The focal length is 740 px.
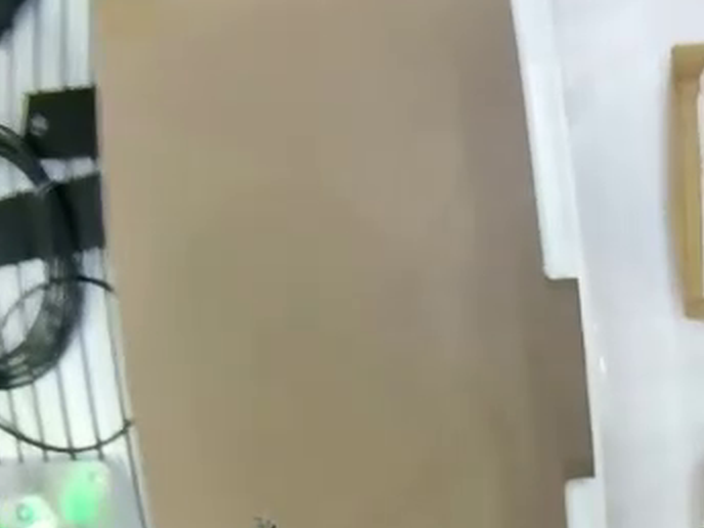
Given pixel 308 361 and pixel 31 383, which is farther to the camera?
pixel 31 383

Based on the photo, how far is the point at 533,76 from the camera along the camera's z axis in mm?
335

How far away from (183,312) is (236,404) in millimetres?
59

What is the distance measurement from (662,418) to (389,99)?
214 mm

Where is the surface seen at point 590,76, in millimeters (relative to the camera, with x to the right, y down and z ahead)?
(115, -95, 348)

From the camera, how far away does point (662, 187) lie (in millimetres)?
341

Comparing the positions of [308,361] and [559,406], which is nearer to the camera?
[559,406]

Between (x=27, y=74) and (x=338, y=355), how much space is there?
41.8 centimetres

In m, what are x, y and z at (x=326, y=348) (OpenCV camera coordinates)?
(-0.014, 0.044, 0.386)

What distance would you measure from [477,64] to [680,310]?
16.1 cm

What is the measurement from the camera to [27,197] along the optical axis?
0.582m

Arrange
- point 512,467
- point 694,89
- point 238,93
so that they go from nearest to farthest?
point 694,89 → point 512,467 → point 238,93

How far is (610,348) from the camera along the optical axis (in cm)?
34.6

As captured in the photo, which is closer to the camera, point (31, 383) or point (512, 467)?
point (512, 467)

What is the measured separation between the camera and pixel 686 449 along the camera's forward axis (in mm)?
336

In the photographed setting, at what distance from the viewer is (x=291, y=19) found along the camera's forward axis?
39.4cm

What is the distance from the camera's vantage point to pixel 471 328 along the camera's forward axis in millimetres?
369

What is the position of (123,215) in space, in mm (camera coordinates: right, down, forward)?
(-132, -29, 416)

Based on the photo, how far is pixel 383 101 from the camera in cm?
38.0

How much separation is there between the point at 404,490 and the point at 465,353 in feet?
0.263

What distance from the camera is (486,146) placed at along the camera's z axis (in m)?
0.368

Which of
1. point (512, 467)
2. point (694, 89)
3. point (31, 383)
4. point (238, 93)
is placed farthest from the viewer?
point (31, 383)

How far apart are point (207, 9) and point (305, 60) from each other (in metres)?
0.070
